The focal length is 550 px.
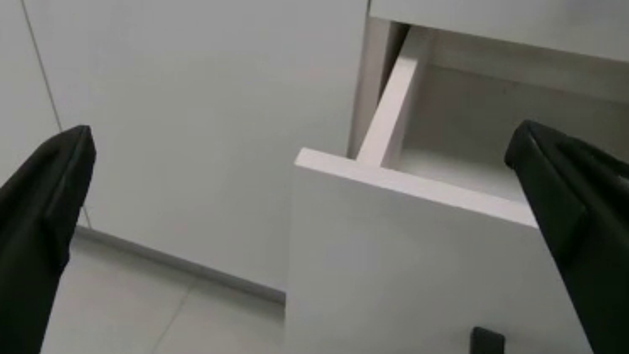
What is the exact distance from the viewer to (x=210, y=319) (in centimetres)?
83.2

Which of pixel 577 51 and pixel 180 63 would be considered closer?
pixel 577 51

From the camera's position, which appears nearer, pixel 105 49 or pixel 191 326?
pixel 105 49

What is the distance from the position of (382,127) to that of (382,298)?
0.13 m

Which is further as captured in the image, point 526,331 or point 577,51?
point 577,51

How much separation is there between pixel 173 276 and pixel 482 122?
1.720 ft

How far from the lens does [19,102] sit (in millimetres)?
691

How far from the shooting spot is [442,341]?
424 mm

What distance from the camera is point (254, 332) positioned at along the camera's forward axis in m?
0.82

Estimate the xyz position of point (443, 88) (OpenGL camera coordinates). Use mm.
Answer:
(158, 109, -701)

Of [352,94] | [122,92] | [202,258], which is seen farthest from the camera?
[202,258]

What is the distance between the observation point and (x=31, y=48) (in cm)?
62.8

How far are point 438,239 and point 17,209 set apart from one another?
0.29 metres

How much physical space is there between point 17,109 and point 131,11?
0.26 meters

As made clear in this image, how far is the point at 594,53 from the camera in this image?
1.500ft

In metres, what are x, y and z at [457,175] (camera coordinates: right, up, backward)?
(0.151, 0.002, -0.606)

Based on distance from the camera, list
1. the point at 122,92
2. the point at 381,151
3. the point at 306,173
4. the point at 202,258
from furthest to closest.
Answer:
the point at 202,258
the point at 122,92
the point at 381,151
the point at 306,173

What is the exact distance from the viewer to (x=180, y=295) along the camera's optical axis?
0.85 m

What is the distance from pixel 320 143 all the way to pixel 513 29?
218mm

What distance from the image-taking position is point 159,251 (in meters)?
0.79

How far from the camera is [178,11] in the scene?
540 mm

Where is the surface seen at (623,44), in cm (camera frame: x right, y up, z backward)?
(23.7, 10.2, -44.7)

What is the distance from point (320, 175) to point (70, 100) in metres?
0.45
